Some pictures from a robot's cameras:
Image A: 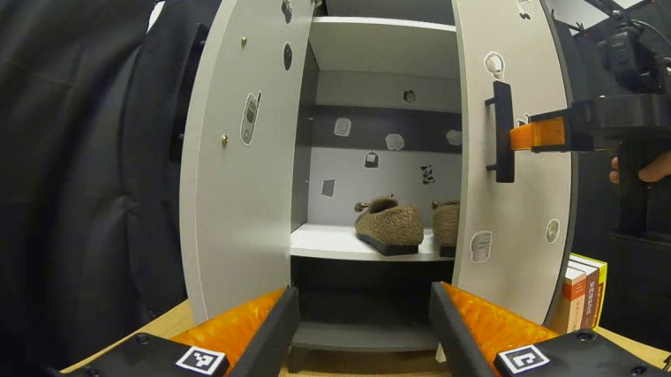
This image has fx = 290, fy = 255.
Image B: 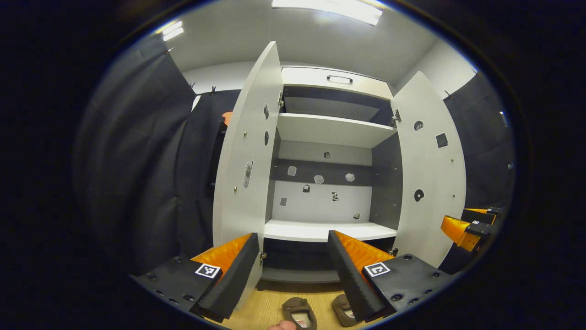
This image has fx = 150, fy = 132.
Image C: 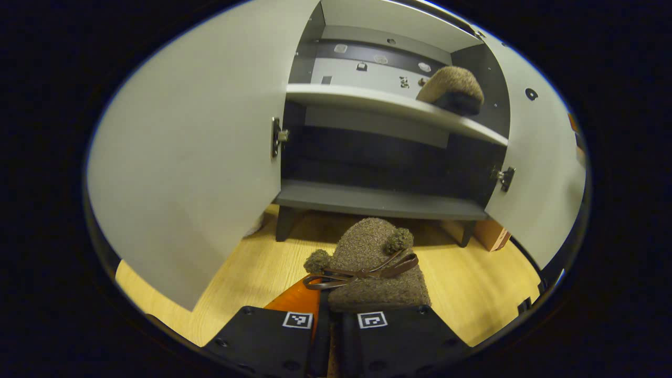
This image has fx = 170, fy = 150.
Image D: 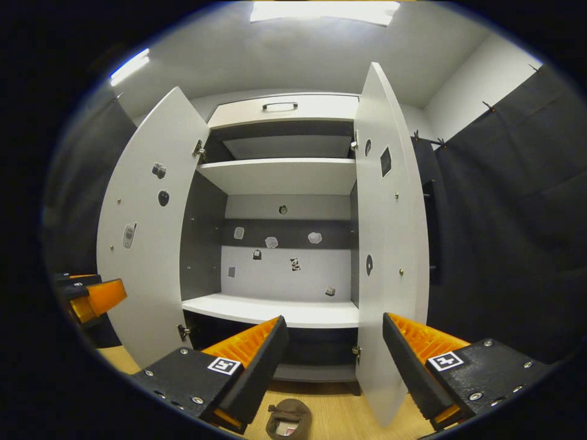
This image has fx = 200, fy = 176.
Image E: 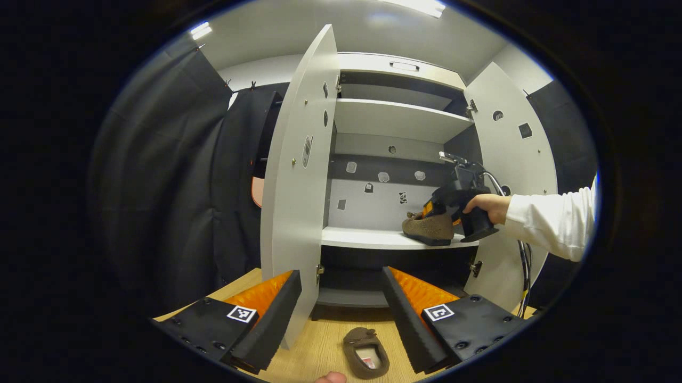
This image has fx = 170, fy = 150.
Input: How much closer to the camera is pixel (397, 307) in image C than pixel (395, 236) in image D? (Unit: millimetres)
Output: 137 mm.
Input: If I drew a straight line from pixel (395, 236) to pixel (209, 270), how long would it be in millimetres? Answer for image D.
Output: 627 mm.
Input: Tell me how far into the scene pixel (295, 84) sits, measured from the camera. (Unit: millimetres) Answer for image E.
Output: 174 mm.
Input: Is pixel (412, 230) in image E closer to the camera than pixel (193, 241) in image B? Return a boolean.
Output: True
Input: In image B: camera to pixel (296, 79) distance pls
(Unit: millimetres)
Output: 592 mm.
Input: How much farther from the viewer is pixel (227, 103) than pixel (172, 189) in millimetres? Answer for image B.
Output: 328 mm.
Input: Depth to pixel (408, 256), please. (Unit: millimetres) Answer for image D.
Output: 167 mm.
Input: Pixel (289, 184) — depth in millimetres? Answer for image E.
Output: 192 mm.
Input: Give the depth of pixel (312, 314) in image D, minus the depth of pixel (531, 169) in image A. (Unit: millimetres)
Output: 93 mm.
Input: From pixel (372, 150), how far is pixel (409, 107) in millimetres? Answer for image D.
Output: 2151 mm.
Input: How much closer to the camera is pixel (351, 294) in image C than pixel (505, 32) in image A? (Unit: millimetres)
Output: 273 mm.
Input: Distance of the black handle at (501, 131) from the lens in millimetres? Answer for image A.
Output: 331 mm.
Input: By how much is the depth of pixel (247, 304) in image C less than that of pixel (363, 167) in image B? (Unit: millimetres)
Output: 569 mm.
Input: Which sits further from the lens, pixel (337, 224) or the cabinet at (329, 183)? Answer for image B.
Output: The cabinet at (329, 183).
